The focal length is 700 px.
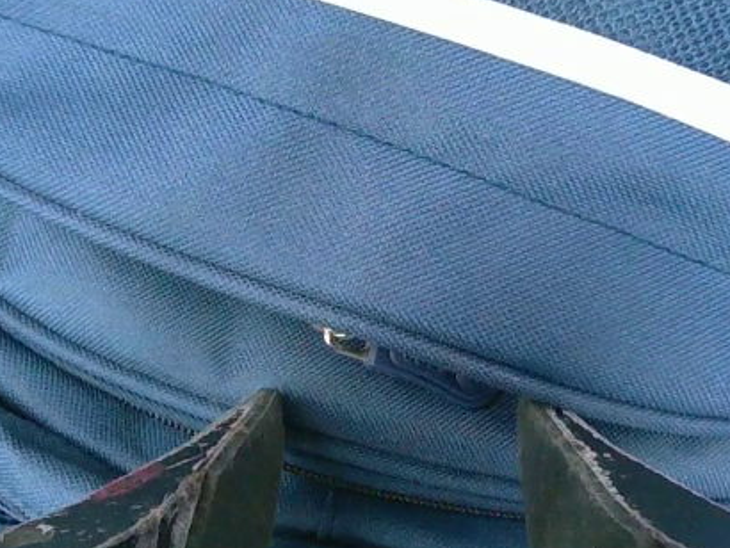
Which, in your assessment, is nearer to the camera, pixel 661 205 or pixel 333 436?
pixel 661 205

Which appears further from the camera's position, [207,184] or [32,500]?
[32,500]

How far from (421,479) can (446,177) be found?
6.8cm

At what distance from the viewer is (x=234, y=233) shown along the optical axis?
0.133 meters

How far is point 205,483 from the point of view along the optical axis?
9.4 centimetres

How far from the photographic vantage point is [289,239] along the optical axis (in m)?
0.132

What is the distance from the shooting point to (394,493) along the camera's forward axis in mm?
155

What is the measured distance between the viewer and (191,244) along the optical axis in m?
0.136

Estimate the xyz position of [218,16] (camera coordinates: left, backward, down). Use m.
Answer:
(0.025, -0.124, -0.044)

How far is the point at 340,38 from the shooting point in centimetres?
12.1

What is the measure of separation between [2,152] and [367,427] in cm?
9.1

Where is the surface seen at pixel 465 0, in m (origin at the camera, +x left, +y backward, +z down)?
(-0.017, -0.116, -0.045)

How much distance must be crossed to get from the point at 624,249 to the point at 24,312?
0.415 feet

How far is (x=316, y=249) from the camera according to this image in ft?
0.430

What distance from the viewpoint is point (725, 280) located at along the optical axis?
12.4 cm

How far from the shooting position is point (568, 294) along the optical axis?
0.127 meters

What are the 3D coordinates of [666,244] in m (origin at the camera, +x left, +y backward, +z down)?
(-0.055, -0.123, -0.005)

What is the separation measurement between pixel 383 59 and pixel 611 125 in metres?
0.040

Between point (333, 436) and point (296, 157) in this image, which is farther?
point (333, 436)
